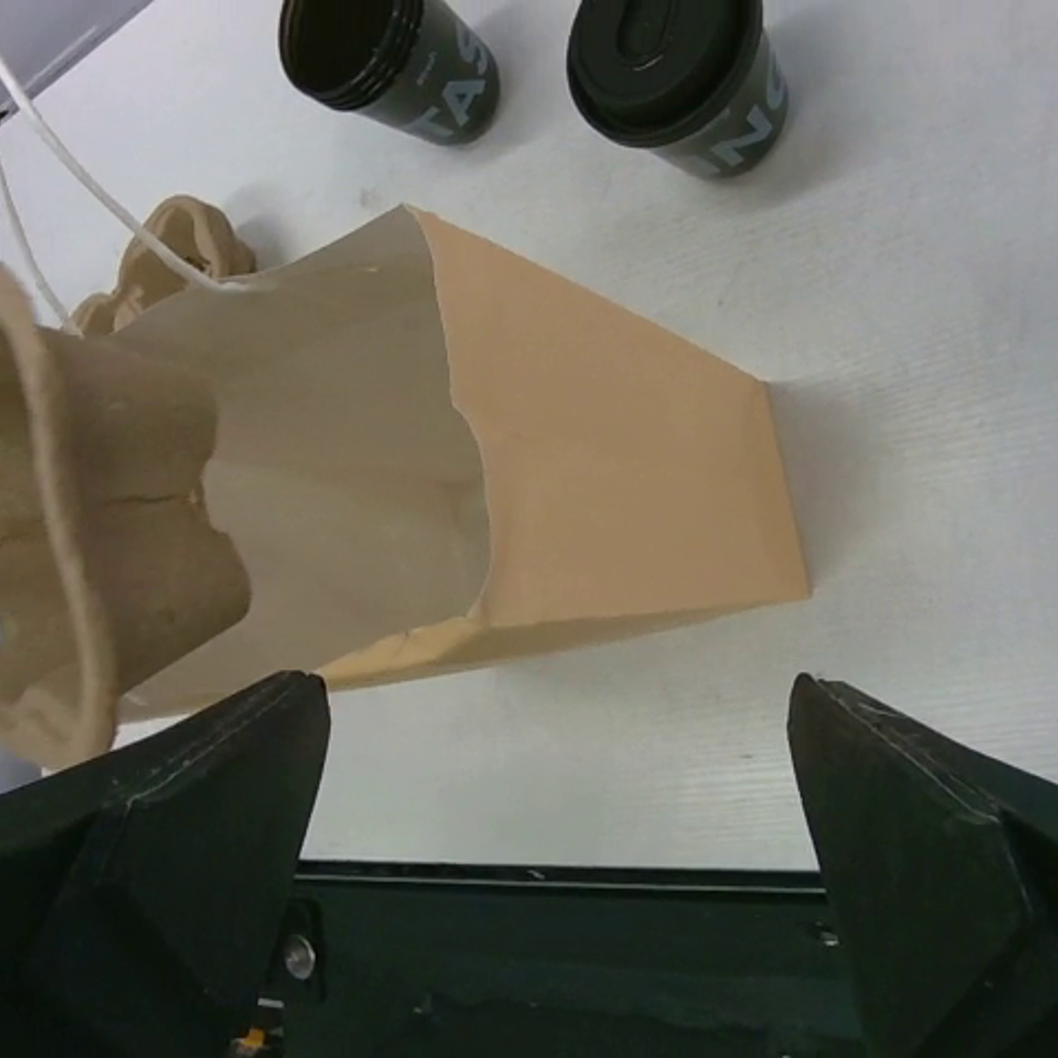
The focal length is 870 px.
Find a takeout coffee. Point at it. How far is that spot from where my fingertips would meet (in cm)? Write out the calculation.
Where the fingertips would meet: at (540, 635), depth ≈ 14.9 cm
Takeout coffee: at (677, 78), depth ≈ 35.0 cm
Forward = object depth - fingertip depth = 35.0 - 14.9 = 20.1 cm
Right of the fingertips ≈ 5.2 cm
Down from the fingertips ≈ -20.1 cm
Straight-line distance = √(forward² + right² + down²) = √(20.1² + 5.2² + (-20.1)²) = 28.9 cm
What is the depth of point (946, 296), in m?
0.394
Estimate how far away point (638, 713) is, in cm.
47.6
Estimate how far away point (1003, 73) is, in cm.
38.1
